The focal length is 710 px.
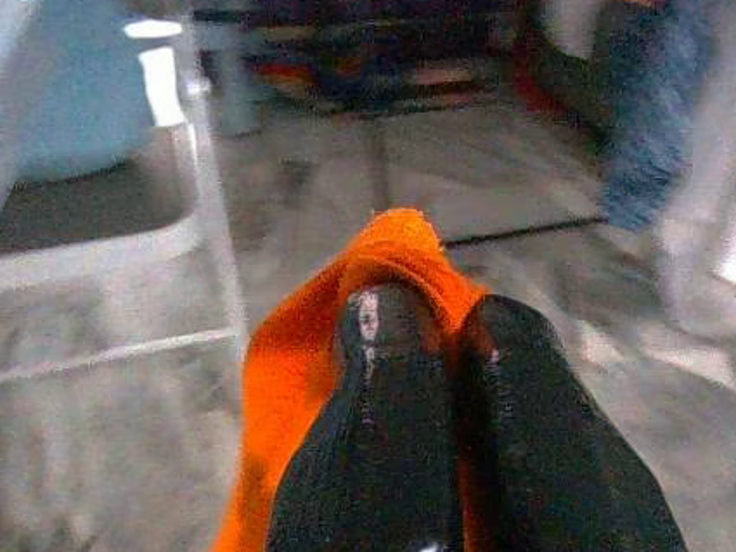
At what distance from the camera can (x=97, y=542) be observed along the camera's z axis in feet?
3.08

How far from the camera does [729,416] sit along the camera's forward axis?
1.04 metres

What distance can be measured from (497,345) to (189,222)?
0.81 m

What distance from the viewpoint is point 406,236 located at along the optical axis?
0.10 m

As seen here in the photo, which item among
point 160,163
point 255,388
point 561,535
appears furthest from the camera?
point 160,163

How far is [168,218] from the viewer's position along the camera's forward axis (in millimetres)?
846

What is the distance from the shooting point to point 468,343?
0.08 meters

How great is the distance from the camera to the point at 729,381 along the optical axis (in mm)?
1101

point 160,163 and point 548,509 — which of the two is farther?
point 160,163

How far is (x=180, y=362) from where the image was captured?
121.1 cm

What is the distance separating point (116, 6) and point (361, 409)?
1.02 metres

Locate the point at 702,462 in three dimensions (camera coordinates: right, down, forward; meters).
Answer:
(0.471, 0.264, 0.975)

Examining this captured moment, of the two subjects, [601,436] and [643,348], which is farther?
[643,348]

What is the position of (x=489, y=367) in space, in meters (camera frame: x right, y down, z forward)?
(0.013, 0.010, 0.076)

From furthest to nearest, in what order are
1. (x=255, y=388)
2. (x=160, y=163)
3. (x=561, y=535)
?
(x=160, y=163) → (x=255, y=388) → (x=561, y=535)

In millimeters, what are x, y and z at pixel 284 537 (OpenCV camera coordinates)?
(-7, 23, 62)

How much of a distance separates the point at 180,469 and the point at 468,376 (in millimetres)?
1023

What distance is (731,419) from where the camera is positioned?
103.7cm

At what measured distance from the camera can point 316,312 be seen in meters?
0.12

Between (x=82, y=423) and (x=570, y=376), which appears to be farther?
(x=82, y=423)

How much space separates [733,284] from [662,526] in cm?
106.7

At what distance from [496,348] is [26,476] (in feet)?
3.65

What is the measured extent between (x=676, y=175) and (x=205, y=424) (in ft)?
2.54
